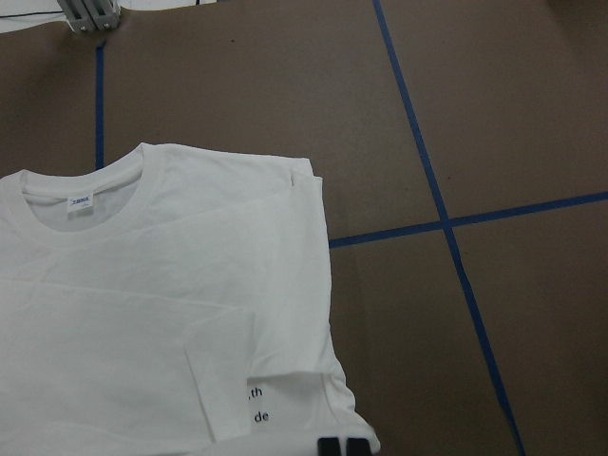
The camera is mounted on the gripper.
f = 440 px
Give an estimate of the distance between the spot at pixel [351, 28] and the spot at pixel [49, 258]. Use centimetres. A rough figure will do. ~49 centimetres
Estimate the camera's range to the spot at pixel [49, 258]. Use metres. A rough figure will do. Its depth is about 0.49 metres.
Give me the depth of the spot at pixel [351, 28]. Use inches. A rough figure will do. Close to 25 inches.
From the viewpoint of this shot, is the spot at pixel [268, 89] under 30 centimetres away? no
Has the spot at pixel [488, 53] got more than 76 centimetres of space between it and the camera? no
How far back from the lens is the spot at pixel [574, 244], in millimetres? Roughly 495 millimetres.
